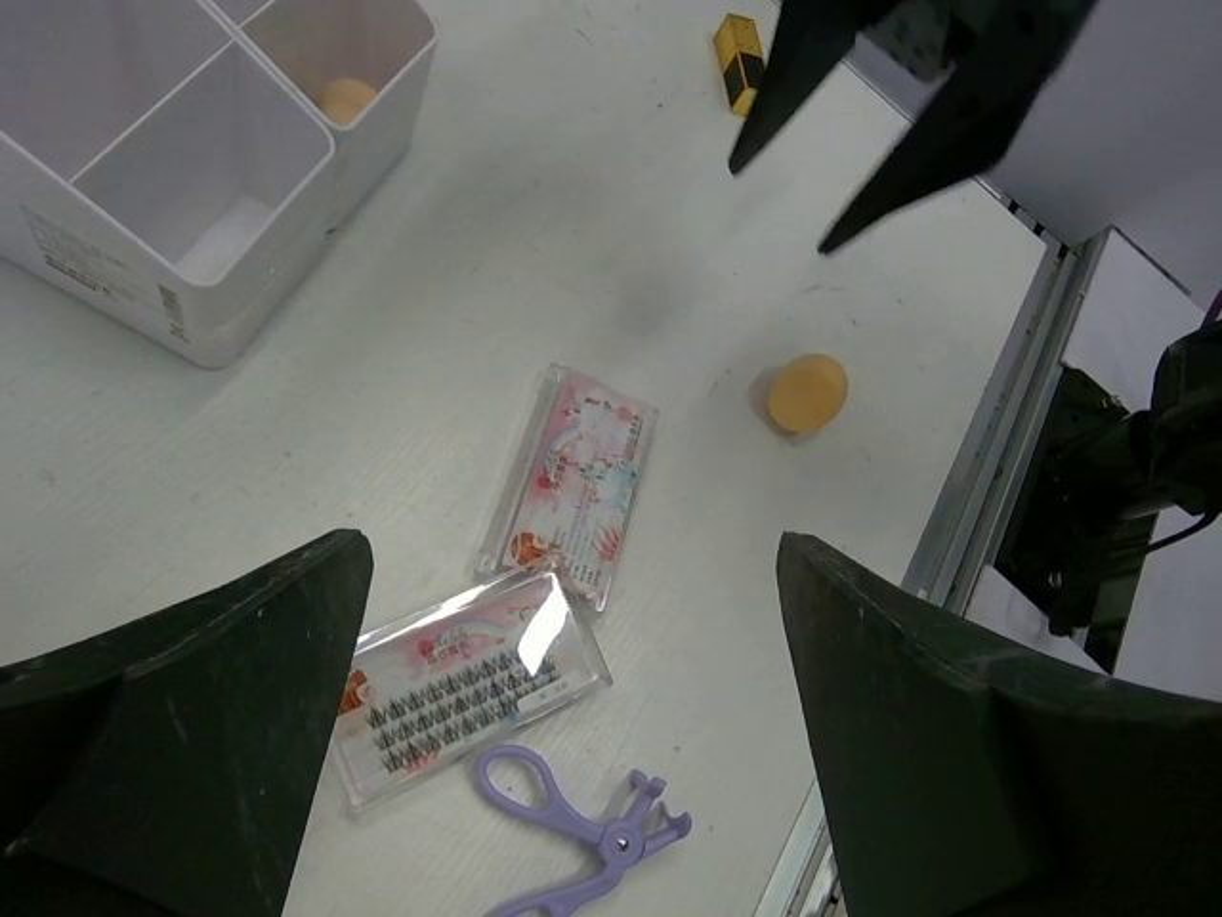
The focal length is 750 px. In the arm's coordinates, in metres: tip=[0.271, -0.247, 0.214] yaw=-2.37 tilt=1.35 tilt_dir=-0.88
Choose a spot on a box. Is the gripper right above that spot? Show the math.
Box: pixel (193, 308)
Spot straight below the gripper: (421, 693)
Gap right in the picture ≈ -0.109 m
Gap up in the picture ≈ 0.127 m
Picture right, in the arm's axes = (cos(yaw), sin(yaw)) = (cos(-2.37), sin(-2.37)) = (-0.717, -0.697)
Picture up, in the arm's axes = (-sin(yaw), cos(yaw)) = (0.697, -0.717)
Move = gap right · picture right + gap up · picture up = -0.109 · (-0.717, -0.697) + 0.127 · (0.697, -0.717) = (0.167, -0.015) m
Goal = tip + move = (0.271, -0.247) + (0.167, -0.015) = (0.438, -0.262) m
Length of the move = √(0.167² + (-0.015)²) = 0.168 m
Lined up (within 0.02 m)? 0.168 ≥ 0.02, so no
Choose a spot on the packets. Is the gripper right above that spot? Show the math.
Packets: pixel (461, 684)
Spot straight below the gripper: (421, 693)
Gap right in the picture ≈ 0.016 m
Gap up in the picture ≈ 0.004 m
Picture right, in the arm's axes = (cos(yaw), sin(yaw)) = (cos(-2.37), sin(-2.37)) = (-0.717, -0.697)
Picture up, in the arm's axes = (-sin(yaw), cos(yaw)) = (0.697, -0.717)
Move = gap right · picture right + gap up · picture up = 0.016 · (-0.717, -0.697) + 0.004 · (0.697, -0.717) = (-0.009, -0.014) m
Goal = tip + move = (0.271, -0.247) + (-0.009, -0.014) = (0.262, -0.261) m
Length of the move = √((-0.009)² + (-0.014)²) = 0.017 m
Lined up (within 0.02 m)? 0.017 < 0.02, so yes
